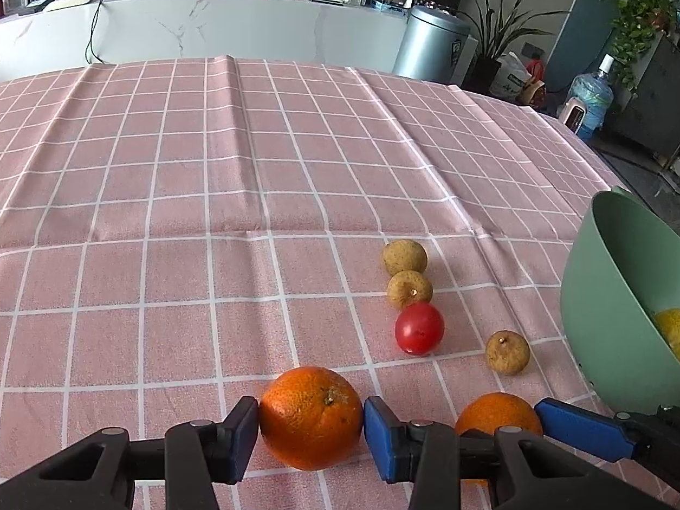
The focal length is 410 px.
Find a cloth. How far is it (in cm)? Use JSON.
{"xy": [103, 245], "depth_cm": 22.0}
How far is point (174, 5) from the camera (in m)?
1.135
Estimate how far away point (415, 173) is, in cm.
33.7
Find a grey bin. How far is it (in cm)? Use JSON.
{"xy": [435, 37], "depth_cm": 126.1}
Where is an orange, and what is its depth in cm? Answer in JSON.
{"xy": [308, 409], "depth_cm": 13.7}
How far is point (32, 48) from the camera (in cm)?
103.5
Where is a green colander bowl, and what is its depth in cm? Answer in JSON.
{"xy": [630, 268], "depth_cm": 28.4}
